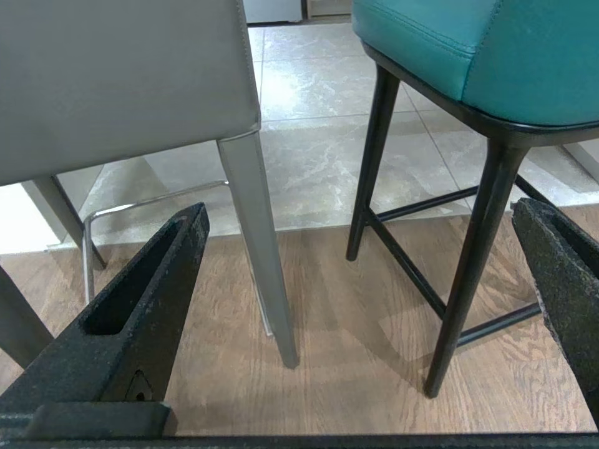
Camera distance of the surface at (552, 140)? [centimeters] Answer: 39 centimeters
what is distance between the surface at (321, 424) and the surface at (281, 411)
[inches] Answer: 3 inches
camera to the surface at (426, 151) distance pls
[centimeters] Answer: 129 centimeters
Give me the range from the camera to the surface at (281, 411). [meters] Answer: 0.74 meters
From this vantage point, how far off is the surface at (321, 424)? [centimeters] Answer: 71 centimeters
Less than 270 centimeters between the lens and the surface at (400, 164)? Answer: yes
